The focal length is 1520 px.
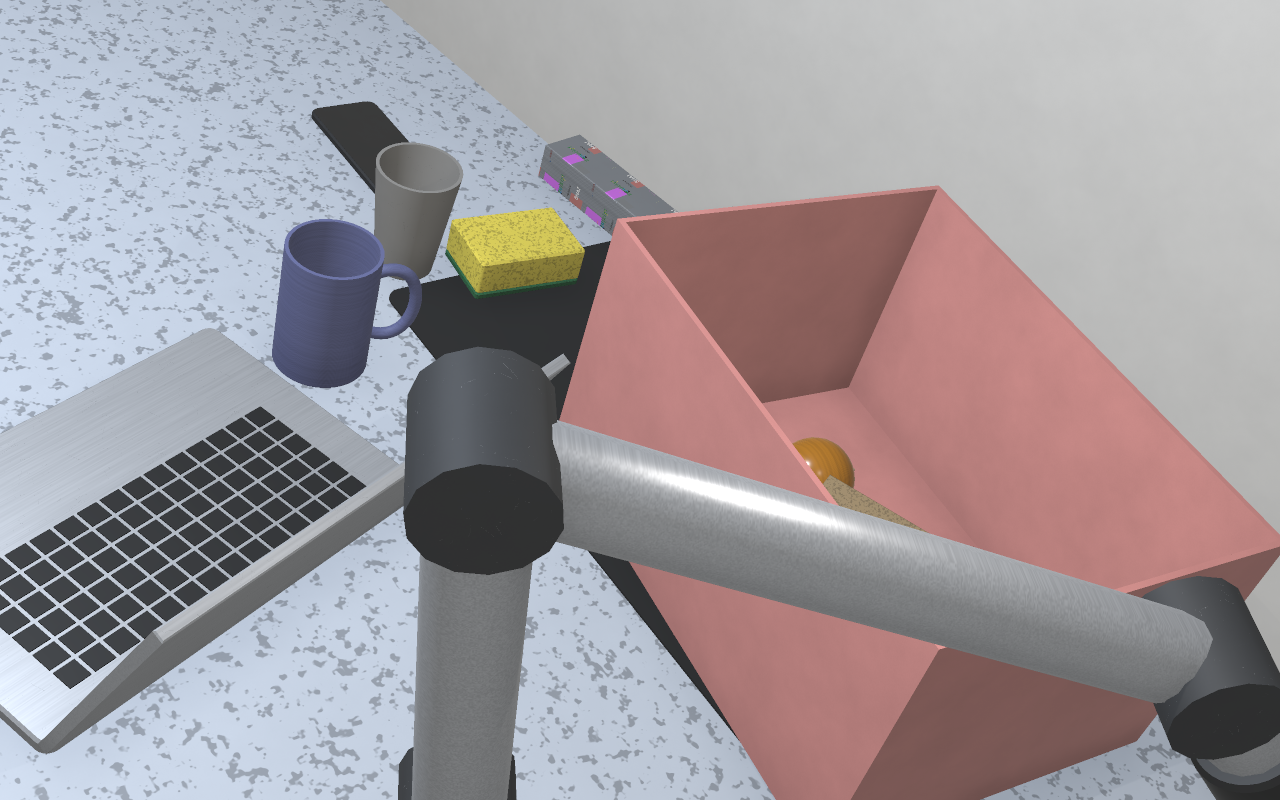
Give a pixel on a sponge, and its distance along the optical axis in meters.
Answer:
(514,252), 1.324 meters

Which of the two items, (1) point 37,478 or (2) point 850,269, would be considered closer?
(1) point 37,478

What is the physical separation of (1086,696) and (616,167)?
0.702m

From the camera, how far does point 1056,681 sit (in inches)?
37.91

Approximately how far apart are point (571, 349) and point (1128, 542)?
1.591 ft

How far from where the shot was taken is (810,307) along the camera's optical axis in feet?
4.099

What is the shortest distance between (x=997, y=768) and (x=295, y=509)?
0.520 m

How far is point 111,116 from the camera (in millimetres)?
1398

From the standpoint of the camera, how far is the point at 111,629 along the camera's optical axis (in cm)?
96.9

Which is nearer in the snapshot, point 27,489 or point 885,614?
point 885,614

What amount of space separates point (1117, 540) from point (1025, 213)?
55.2 cm

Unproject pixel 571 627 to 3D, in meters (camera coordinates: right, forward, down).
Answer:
(-0.049, 1.080, 0.162)

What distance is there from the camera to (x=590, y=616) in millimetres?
1092

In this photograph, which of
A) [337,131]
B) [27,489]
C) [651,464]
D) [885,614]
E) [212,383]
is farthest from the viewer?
[337,131]

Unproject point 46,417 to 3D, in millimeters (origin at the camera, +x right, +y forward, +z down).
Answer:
(-426, 1090, 13)

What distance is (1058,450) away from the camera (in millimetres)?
1148

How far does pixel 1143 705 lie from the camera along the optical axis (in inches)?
42.48

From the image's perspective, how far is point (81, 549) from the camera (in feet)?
3.313

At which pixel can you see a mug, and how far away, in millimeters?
(333, 308), 1147 millimeters
